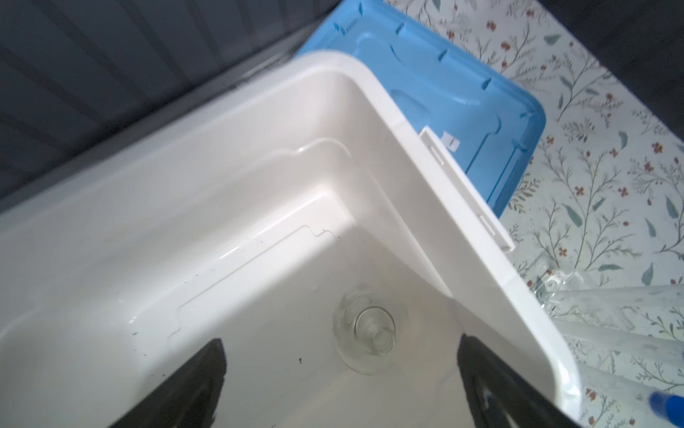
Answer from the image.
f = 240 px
What's the range from the camera to the point at x=559, y=207?
[A] 32.1 centimetres
[B] 15.4 centimetres
[C] 10.7 centimetres
[D] 22.3 centimetres
=> A
How long would a straight line from the point at x=212, y=143 to the point at x=559, y=207 be?
[A] 41.0 centimetres
[B] 24.2 centimetres
[C] 14.2 centimetres
=> A
Estimate the camera's range to the point at x=229, y=45.
[A] 23.2 centimetres
[B] 16.0 centimetres
[C] 33.8 centimetres
=> C
How far from the camera would you say the point at x=212, y=143 is?
[A] 49.6 centimetres
[B] 27.4 centimetres
[C] 15.2 centimetres
=> C
What is the depth value of the point at x=117, y=37?
[A] 99.4 centimetres
[B] 63.3 centimetres
[C] 25.7 centimetres
[D] 40.3 centimetres
=> C
Report the depth value at the point at x=560, y=125.
[A] 13.6 centimetres
[B] 21.7 centimetres
[C] 34.8 centimetres
=> C
